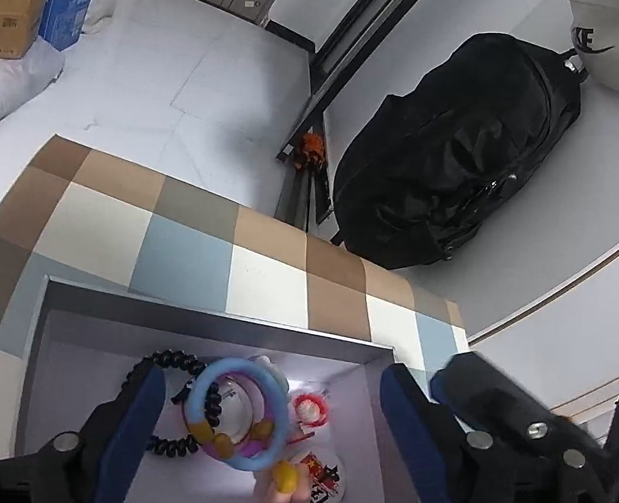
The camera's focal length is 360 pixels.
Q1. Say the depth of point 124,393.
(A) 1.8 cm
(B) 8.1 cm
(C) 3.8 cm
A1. B

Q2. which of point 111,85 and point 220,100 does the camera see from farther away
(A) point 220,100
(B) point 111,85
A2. A

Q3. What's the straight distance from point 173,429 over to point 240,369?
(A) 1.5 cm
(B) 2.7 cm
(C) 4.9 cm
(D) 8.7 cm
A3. C

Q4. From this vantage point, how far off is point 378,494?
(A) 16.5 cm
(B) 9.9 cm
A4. A

